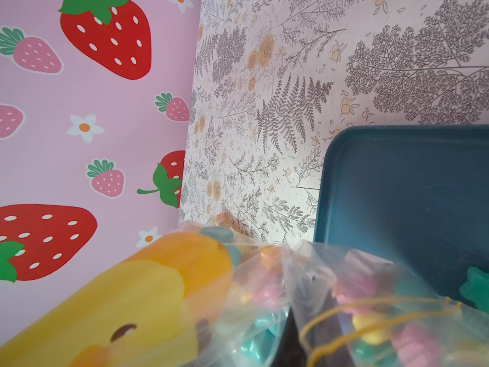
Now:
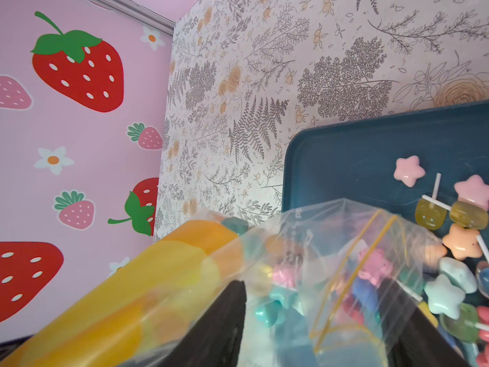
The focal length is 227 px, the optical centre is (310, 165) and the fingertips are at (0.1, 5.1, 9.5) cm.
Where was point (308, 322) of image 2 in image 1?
out of view
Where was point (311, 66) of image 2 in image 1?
[368, 38]
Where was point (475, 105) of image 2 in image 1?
out of view
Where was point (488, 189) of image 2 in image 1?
out of view
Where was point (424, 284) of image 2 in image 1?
out of view
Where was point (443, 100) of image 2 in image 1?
out of view
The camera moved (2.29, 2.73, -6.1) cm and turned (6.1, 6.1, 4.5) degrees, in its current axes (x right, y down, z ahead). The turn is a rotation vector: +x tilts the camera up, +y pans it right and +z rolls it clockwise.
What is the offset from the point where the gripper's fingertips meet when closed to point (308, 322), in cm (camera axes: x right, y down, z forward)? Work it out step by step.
Same point in image 1: out of view, so can't triangulate
Depth by eye ≈ 9.1 cm
Right of the camera ≈ -0.1 cm
Down from the camera ≈ 5.9 cm
Offset = (right, down, depth) − fingertips = (-0.1, 5.9, 9.1) − (0.1, 5.1, 9.5) = (-0.2, 0.8, -0.4) cm
If I closed now, would that point be between the fingertips? yes
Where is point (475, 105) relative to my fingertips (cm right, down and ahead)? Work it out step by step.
Same point in image 1: out of view, so can't triangulate
Depth by eye ≈ 16.4 cm
Right of the camera ≈ 11.9 cm
Down from the camera ≈ -4.1 cm
Offset = (right, down, depth) − fingertips = (11.9, -4.1, 16.4) − (0.1, 5.1, 9.5) = (11.8, -9.2, 6.9) cm
If I closed now, would that point be between the fingertips? no
